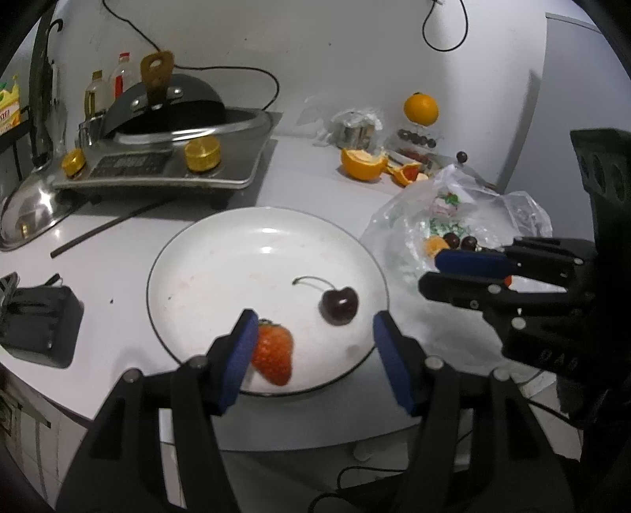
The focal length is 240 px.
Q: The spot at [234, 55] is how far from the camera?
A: Roughly 45.5 centimetres
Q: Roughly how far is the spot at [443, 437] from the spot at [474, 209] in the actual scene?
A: Roughly 38.8 centimetres
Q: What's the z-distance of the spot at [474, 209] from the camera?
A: Roughly 33.2 centimetres
